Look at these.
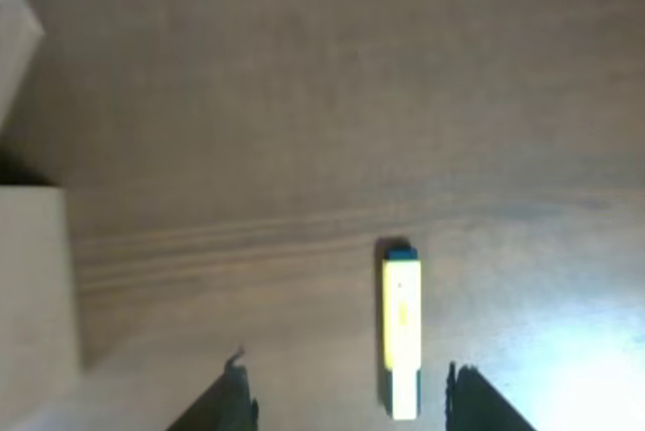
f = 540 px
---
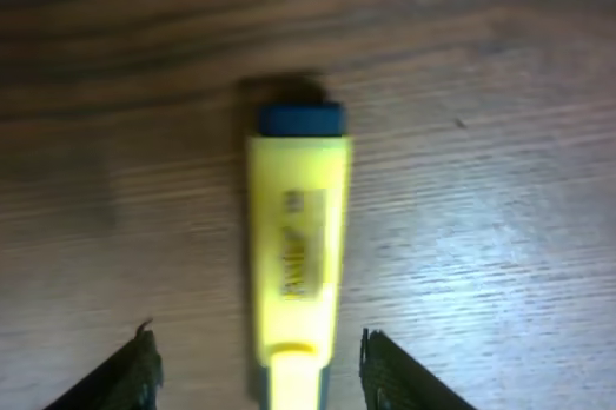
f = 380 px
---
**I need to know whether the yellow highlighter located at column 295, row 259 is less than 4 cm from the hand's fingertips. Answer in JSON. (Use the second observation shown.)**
{"result": true}

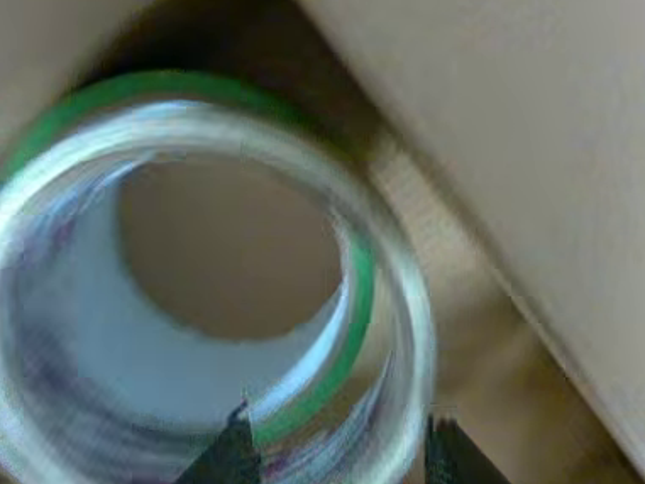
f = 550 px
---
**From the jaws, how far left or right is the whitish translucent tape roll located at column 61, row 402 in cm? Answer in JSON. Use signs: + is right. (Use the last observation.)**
{"right_cm": -6.4}

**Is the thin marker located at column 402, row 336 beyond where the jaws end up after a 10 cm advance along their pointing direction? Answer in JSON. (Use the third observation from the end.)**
{"result": true}

